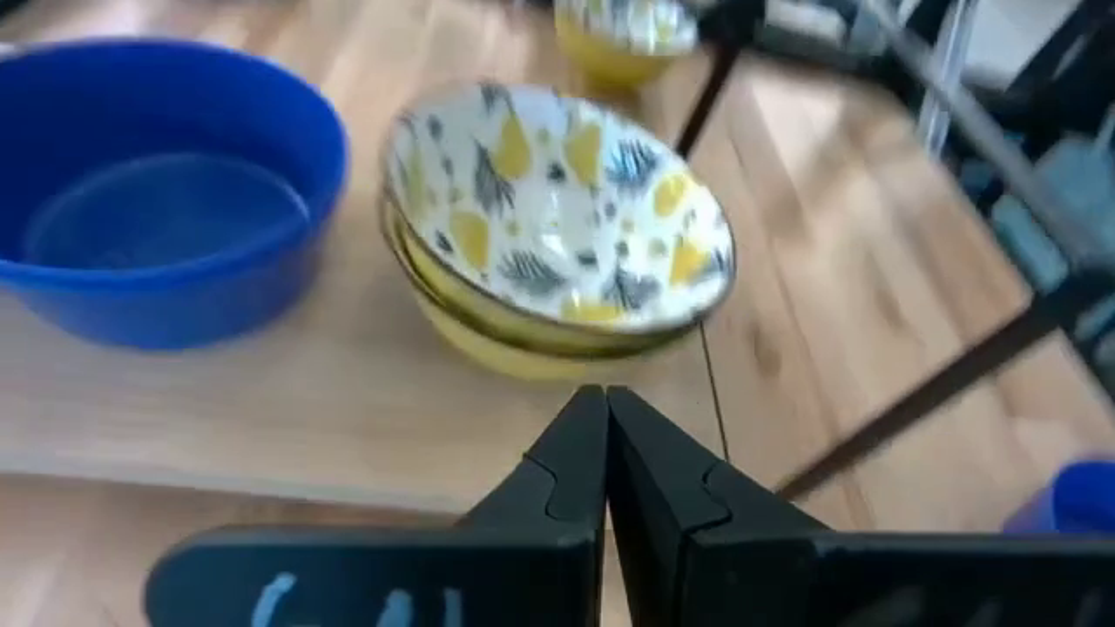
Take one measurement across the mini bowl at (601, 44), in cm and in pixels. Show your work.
Physical size: about 10.7 cm
Opposite edges: (560, 45), (694, 45)
Size in pixels = 694 - 560 = 134 px
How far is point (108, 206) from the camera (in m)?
0.214
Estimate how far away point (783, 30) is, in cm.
62.2
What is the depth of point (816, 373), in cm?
32.6
